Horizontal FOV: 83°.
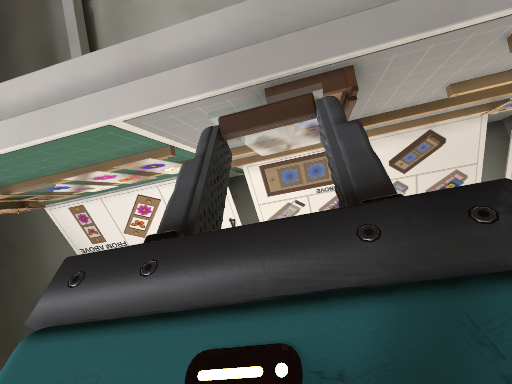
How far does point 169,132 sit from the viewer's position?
28.3 centimetres

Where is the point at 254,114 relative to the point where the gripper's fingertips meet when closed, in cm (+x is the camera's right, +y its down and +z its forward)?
(-0.8, -0.5, -0.9)

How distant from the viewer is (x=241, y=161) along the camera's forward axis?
511 millimetres

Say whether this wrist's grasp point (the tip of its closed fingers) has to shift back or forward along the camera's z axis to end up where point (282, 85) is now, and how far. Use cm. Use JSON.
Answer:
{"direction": "forward", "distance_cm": 6.7}

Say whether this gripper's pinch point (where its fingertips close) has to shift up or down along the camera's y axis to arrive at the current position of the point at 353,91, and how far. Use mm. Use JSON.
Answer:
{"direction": "up", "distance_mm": 39}

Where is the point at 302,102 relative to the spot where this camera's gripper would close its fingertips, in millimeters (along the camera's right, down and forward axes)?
(14, -9, -14)

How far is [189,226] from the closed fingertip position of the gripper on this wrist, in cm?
7.5

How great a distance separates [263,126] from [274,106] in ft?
0.04

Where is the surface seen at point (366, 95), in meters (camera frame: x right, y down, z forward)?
(0.109, -0.095, 0.284)

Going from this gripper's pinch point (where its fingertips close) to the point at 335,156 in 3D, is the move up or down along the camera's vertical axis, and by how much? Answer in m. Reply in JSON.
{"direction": "down", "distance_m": 0.020}

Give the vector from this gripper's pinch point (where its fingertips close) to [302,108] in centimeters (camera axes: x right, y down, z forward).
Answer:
(1.4, -0.7, -1.4)

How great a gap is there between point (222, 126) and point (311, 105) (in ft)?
0.14

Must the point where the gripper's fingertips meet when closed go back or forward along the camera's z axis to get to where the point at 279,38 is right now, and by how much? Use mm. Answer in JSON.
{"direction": "forward", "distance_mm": 52}

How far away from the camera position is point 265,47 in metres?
0.20

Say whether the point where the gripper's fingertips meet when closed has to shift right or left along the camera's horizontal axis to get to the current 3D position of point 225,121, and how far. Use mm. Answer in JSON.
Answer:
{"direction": "left", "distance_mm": 23}

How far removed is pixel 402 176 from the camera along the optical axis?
53.4cm

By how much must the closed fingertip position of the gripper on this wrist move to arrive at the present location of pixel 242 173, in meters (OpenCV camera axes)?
(-0.041, -0.014, 0.569)

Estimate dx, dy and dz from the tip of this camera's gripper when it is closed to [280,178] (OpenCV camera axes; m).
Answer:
(0.040, 0.006, 0.408)

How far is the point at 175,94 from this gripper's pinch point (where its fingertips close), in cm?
10.4
